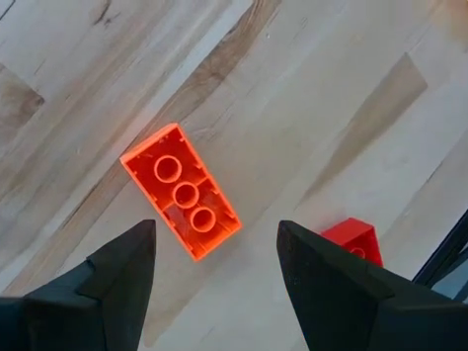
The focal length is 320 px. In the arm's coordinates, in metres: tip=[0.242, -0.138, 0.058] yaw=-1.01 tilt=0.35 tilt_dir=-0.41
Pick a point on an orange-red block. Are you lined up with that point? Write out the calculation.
Orange-red block: pixel (163, 163)
Where the gripper would land: (182, 203)
Offset right in the image ≈ -0.010 m
Offset up in the image ≈ 0.020 m
Image right, in the arm's axes = (cos(yaw), sin(yaw)) = (cos(-1.01), sin(-1.01)) = (0.532, -0.847)
Image up, in the arm's axes = (-sin(yaw), cos(yaw)) = (0.847, 0.532)
Move = offset right × image right + offset up × image up = -0.010 × (0.532, -0.847) + 0.020 × (0.847, 0.532) = (0.012, 0.019) m
Target = tip + move = (0.242, -0.138) + (0.012, 0.019) = (0.254, -0.119) m
Length of the move = √(0.012² + 0.019²) = 0.022 m
Lined up (within 0.02 m)? 0.022 ≥ 0.02, so no
